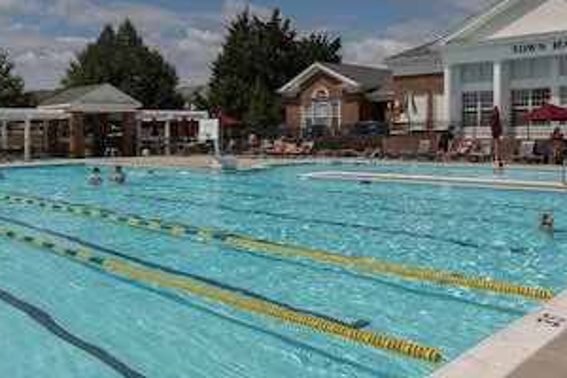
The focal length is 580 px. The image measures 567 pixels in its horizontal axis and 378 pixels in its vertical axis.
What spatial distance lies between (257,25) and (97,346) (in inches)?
1943

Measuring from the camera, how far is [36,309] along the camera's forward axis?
724 centimetres

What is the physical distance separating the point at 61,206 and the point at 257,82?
106 feet

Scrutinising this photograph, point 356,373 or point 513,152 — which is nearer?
point 356,373

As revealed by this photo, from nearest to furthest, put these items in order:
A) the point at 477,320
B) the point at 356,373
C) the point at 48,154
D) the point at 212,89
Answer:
1. the point at 356,373
2. the point at 477,320
3. the point at 48,154
4. the point at 212,89

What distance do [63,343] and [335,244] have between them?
544 centimetres

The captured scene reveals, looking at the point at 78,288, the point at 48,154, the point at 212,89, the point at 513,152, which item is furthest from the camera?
the point at 212,89

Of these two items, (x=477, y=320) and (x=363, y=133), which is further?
(x=363, y=133)

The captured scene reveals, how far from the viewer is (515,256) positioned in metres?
9.57

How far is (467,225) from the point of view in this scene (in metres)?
12.2

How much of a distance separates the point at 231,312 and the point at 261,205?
8.43 meters

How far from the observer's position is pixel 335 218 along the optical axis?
13222mm

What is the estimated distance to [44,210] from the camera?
1456 centimetres

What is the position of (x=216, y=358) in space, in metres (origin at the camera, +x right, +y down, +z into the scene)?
(-0.66, 1.60, 5.85)

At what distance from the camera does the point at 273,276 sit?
8557 mm

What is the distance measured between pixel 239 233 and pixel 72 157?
2277cm

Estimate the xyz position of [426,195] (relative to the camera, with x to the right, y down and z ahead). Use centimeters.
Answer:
(392, 11, 1657)

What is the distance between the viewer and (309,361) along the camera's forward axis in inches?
226

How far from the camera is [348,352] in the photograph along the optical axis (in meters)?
5.89

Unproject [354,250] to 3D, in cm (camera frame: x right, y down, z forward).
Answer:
(117, 99, 1014)

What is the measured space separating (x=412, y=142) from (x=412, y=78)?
5.66 meters

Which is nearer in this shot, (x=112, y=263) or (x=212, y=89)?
(x=112, y=263)

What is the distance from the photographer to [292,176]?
73.4 ft
